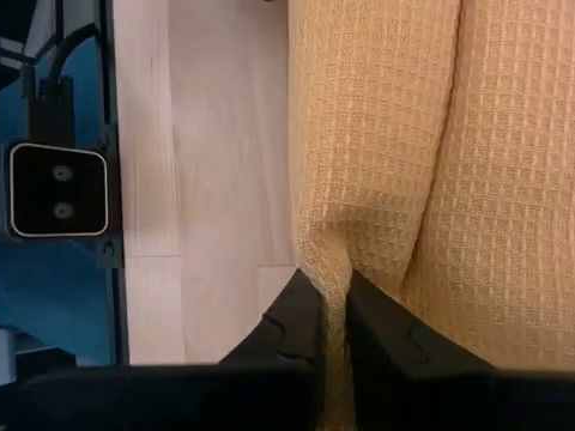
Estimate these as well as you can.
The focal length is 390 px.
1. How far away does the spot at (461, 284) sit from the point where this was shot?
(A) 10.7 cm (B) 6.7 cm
A
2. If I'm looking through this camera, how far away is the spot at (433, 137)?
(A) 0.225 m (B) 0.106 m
B
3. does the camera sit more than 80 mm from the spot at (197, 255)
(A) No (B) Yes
B
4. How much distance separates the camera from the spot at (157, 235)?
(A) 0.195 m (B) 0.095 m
A
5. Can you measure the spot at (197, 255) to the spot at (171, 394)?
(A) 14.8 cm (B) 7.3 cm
A
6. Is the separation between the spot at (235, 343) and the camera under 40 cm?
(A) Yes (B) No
A
